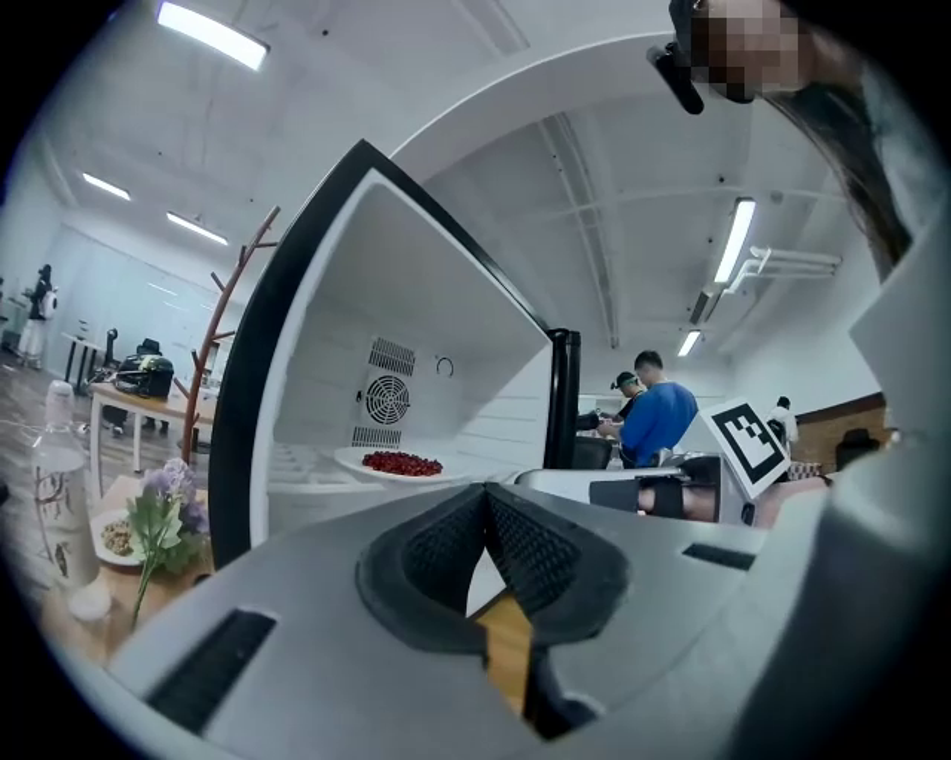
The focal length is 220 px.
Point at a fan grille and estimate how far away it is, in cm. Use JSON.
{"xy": [388, 397], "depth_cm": 34.9}
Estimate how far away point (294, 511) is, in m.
0.112
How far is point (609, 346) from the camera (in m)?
5.029
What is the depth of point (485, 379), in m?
0.458
